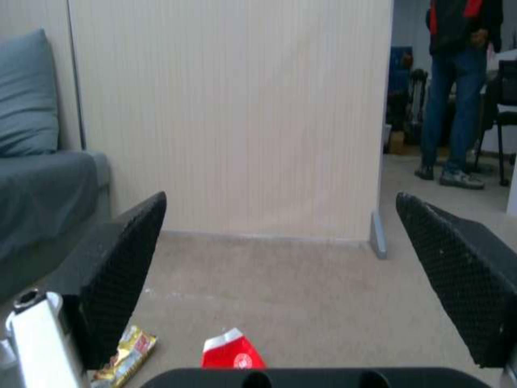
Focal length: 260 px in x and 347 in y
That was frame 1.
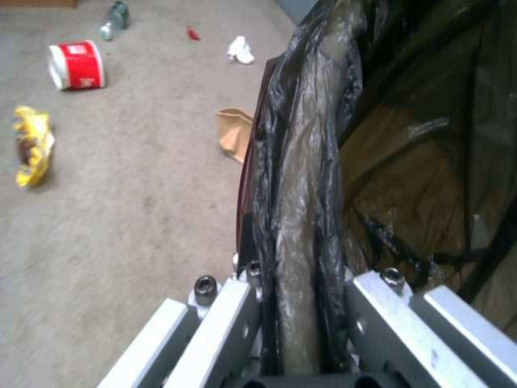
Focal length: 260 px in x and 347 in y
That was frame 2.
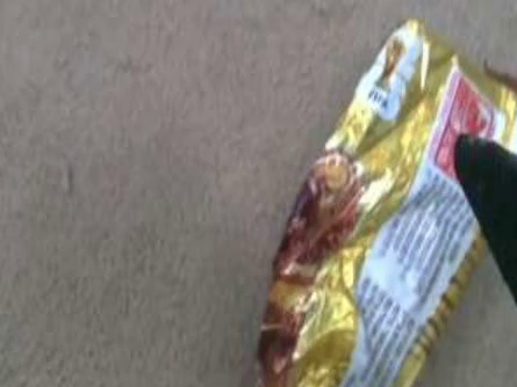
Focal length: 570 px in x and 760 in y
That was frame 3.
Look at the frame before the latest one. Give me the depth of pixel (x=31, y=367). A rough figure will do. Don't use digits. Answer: Fourteen inches.
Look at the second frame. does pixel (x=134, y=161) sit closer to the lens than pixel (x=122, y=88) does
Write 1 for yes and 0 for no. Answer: 1
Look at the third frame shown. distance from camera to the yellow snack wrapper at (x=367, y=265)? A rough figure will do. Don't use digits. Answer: Nine inches.
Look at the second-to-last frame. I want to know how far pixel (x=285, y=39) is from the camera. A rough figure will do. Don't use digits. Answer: Forty-three inches.
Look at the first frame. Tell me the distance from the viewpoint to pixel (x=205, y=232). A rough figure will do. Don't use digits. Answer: Forty-eight inches.
